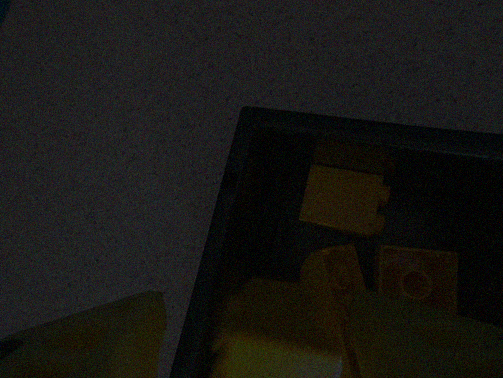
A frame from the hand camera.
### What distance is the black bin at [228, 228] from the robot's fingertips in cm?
4.6 centimetres

